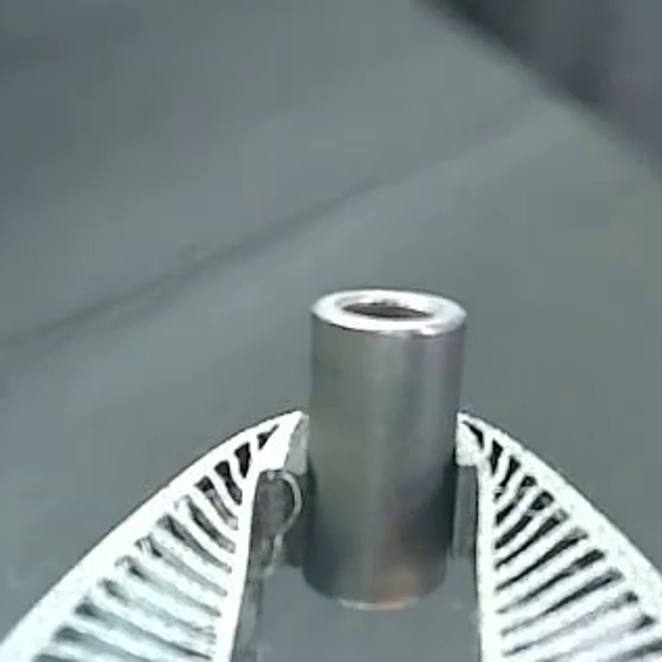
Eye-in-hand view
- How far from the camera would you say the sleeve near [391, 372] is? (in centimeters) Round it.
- 12 cm, roughly.
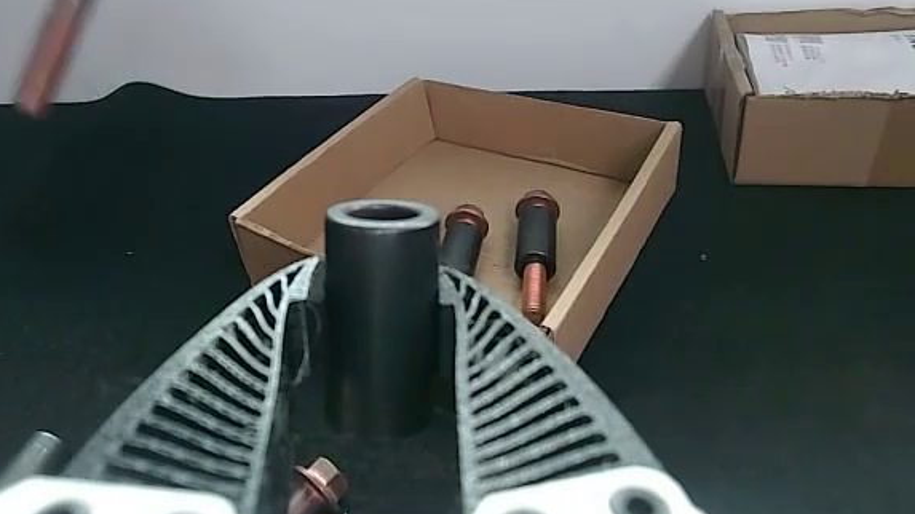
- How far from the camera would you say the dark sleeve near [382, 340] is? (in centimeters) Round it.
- 12 cm, roughly.
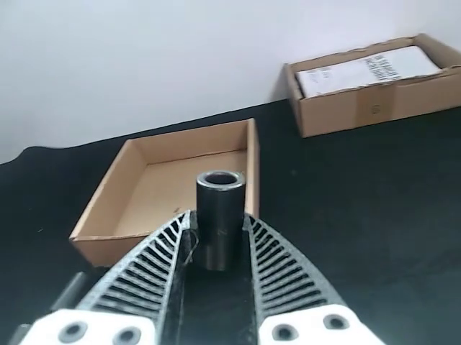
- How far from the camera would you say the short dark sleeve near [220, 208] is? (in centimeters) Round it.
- 12 cm, roughly.
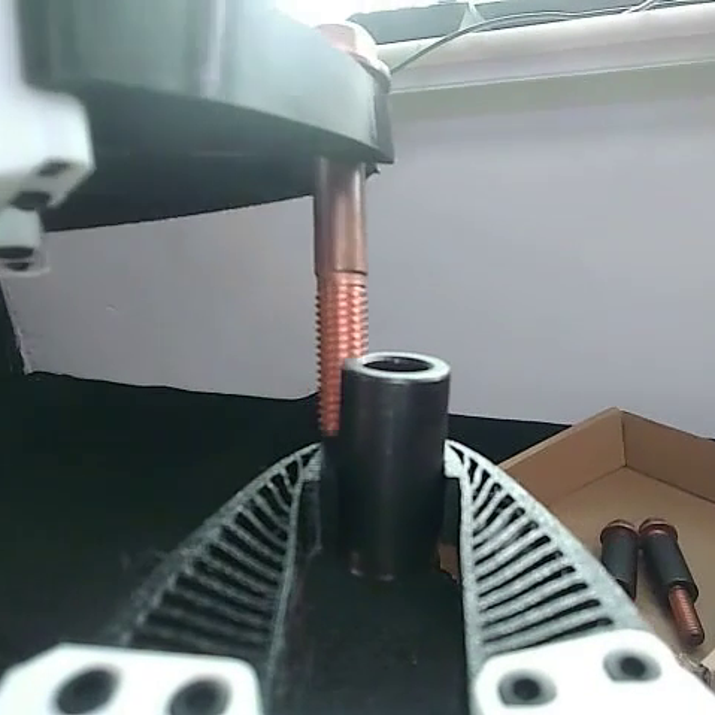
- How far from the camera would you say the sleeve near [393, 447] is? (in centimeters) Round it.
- 12 cm, roughly.
